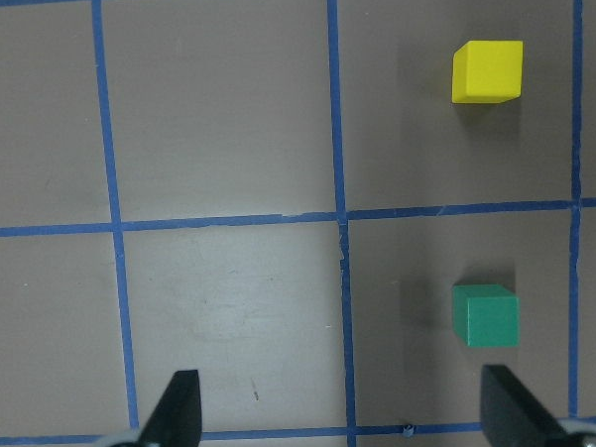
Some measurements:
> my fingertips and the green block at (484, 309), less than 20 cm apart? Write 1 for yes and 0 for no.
0
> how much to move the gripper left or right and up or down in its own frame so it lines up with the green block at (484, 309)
15.9 cm right, 6.6 cm down
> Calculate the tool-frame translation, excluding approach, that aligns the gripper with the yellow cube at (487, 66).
15.4 cm right, 16.0 cm up
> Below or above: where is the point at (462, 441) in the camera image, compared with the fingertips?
below
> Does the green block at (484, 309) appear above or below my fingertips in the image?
above
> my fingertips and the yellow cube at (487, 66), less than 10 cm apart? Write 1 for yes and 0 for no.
0
